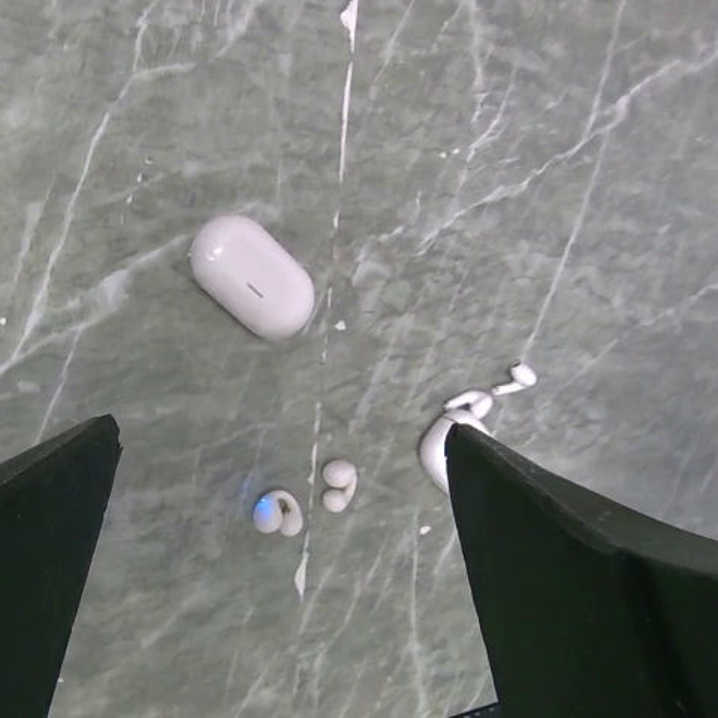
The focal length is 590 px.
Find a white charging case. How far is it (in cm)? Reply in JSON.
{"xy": [243, 268], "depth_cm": 26.5}
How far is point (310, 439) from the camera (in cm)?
31.9
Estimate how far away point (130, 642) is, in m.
0.281
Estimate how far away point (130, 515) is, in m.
0.275
